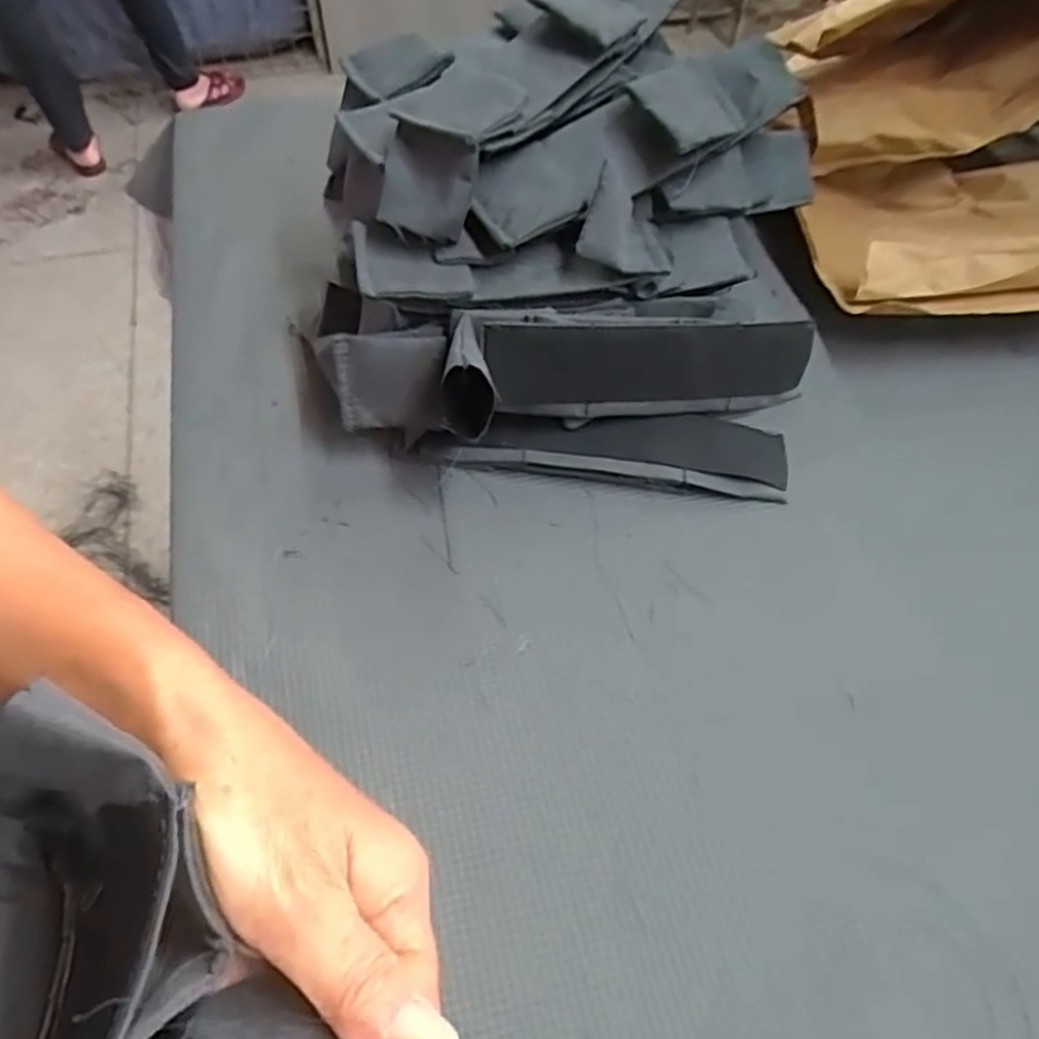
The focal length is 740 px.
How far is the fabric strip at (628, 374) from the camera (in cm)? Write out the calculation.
Opposite edges: (484, 361), (808, 363)
Real size ≈ 16.0 cm
Size in pixels = √((808 − 484)² + (363 − 361)²) = 324 px
Depth = focal length × real size ÷ size in pixels = 740 × 16.0 ÷ 324 = 36.5 cm
